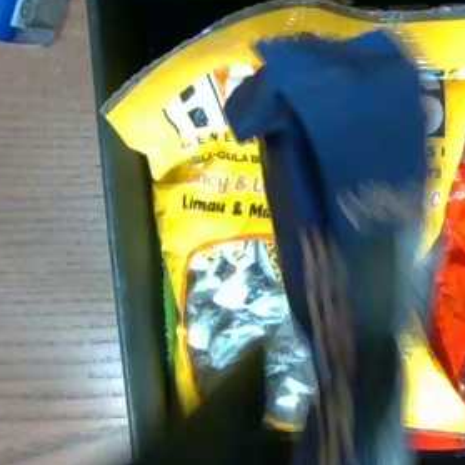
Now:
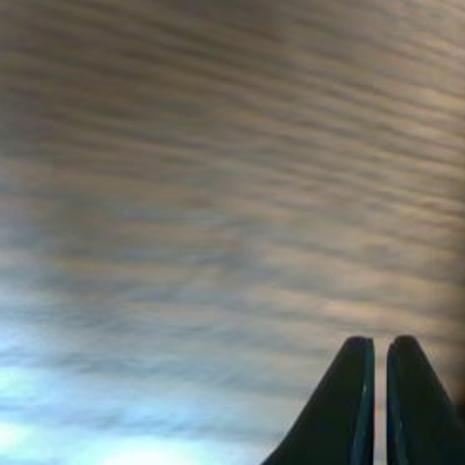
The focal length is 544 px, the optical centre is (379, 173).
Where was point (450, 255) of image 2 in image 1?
out of view
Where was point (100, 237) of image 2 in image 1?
out of view
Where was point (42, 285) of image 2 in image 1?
out of view
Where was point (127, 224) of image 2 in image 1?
out of view
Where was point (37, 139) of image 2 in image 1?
out of view
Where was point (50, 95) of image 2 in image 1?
out of view
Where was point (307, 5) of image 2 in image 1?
out of view
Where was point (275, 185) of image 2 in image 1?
out of view
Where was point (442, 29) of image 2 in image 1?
out of view
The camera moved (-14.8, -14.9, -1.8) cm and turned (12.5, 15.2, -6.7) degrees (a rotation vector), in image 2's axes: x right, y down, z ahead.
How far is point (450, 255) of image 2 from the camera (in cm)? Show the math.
In image 1: out of view, so can't triangulate
Estimated depth ≈ 19.6 cm
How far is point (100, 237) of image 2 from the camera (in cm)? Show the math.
In image 1: out of view, so can't triangulate
Estimated depth ≈ 14.4 cm
